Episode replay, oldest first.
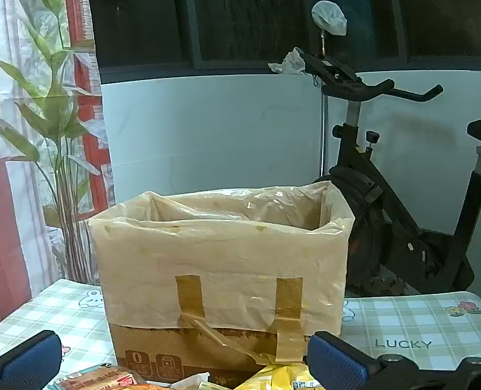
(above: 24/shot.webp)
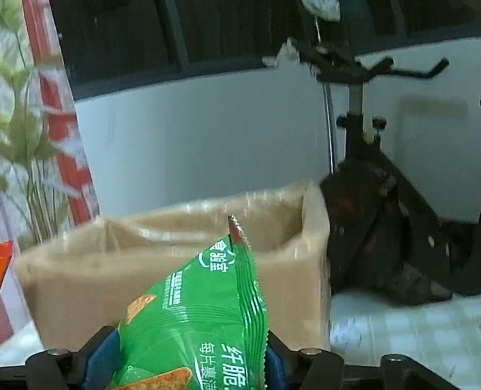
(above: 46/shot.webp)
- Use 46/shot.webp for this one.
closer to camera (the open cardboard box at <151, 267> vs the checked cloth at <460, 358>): open cardboard box
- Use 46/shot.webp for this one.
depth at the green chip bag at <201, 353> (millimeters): 99
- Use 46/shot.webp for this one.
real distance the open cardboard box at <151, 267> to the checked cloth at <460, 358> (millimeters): 391
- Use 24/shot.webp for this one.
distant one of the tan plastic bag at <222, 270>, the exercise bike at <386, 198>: exercise bike
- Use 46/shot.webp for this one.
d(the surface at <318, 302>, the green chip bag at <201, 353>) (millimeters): 191
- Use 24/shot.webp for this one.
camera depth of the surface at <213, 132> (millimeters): 1572
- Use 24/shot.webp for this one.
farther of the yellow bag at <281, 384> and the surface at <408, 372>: yellow bag at <281, 384>
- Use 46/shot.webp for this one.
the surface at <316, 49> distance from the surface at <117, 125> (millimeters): 783
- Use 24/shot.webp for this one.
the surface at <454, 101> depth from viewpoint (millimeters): 1306
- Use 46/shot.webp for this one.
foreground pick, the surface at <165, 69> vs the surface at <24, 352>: surface at <24, 352>
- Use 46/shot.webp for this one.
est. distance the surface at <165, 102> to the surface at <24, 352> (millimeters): 1024
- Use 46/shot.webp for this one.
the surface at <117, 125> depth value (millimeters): 1275
